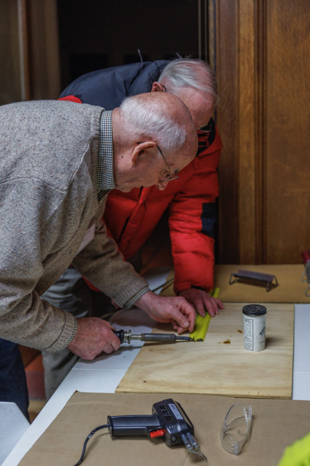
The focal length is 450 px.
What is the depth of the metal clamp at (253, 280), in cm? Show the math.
Opposite edges: (230, 276), (278, 284)
Real span ≈ 18.2 cm
Span in pixels = √((278 − 230)² + (284 − 276)²) = 49 px
Distance from the camera = focal length × real span / span in pixels = 450 × 18.2 / 49 = 167.1 cm
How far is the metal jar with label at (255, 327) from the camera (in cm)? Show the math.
Opposite edges: (254, 304), (254, 351)
Real span ≈ 12.0 cm
Span in pixels = 351 − 304 = 47 px
Distance from the camera = focal length × real span / span in pixels = 450 × 12.0 / 47 = 114.9 cm
